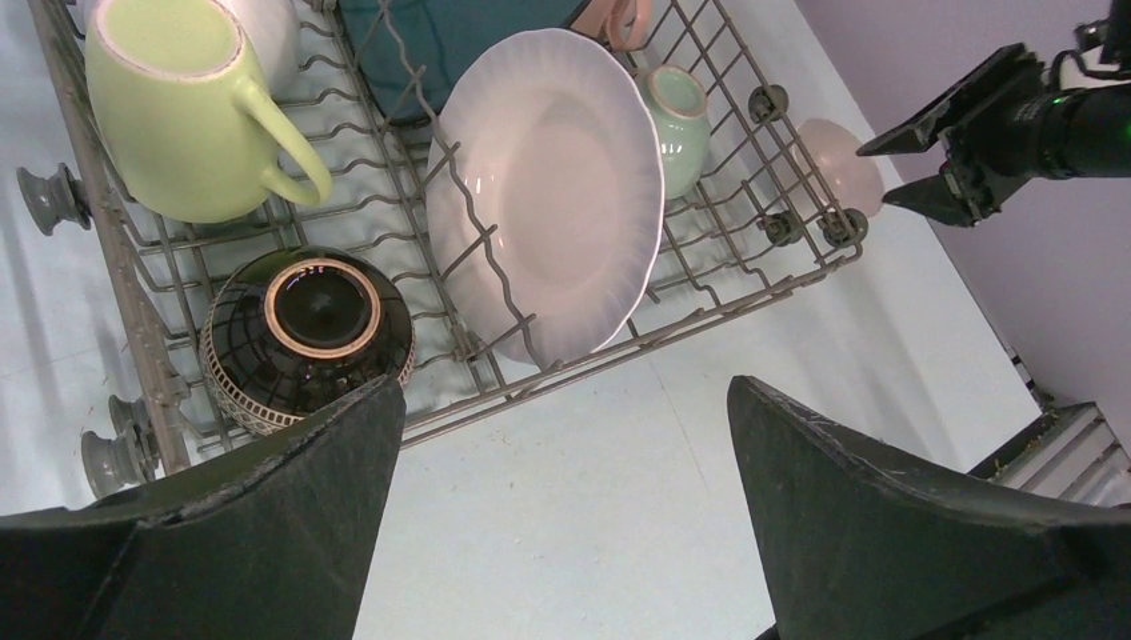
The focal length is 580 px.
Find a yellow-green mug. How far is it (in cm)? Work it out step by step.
Pixel: (194, 127)
Edges: (112, 161), (262, 70)
Apparent size = sqrt((262 - 112)^2 + (161 - 70)^2) = 175 px
True size ≈ 8.8 cm
Distance = focal length * true size / apparent size = 580 * 8.8 / 175 = 29.2 cm
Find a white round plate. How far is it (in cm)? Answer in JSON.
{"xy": [547, 120], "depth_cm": 32.0}
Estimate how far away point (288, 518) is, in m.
0.090
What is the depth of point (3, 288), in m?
0.291
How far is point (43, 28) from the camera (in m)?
0.255
